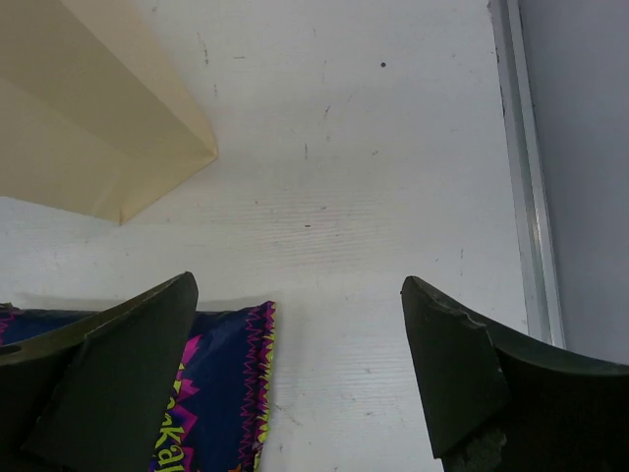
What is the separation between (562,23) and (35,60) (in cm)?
40.4

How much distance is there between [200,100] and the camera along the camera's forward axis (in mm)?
360

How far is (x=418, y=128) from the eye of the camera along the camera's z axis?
358 mm

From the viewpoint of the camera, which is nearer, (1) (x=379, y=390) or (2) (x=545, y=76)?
(1) (x=379, y=390)

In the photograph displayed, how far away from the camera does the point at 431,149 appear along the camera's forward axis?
356 millimetres

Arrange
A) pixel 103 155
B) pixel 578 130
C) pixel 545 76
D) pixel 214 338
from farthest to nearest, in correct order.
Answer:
pixel 545 76
pixel 578 130
pixel 214 338
pixel 103 155

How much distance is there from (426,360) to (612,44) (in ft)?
1.054

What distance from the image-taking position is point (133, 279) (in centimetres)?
34.6

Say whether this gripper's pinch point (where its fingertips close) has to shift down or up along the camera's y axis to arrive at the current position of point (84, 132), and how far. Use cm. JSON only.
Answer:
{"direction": "up", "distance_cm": 7.8}

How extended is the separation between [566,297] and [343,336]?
0.681 ft

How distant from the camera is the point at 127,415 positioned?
9.6cm

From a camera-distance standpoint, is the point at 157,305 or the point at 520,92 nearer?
the point at 157,305

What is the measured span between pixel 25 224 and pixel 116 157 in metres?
0.172

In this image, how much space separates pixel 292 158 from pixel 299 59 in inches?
3.82

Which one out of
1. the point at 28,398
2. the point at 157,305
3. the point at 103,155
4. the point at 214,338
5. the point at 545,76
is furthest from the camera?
the point at 545,76

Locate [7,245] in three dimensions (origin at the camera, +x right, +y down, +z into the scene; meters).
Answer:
(-0.282, 0.003, 0.349)

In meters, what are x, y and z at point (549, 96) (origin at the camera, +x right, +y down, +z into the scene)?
(0.221, -0.137, 0.358)

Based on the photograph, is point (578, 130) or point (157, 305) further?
point (578, 130)

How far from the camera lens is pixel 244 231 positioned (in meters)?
0.350

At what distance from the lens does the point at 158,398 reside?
115 millimetres

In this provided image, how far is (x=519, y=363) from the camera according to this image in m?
0.069

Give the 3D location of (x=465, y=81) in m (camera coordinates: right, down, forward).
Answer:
(0.143, -0.152, 0.362)

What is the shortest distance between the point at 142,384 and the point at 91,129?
0.169 m

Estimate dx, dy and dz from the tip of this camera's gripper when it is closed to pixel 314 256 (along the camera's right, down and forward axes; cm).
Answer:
(0.6, -0.4, 19.9)

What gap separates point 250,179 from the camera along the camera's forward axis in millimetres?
354

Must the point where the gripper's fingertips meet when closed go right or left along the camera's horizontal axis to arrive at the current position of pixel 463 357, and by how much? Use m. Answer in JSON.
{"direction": "right", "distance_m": 0.041}

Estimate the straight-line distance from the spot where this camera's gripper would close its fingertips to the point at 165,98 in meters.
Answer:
0.165
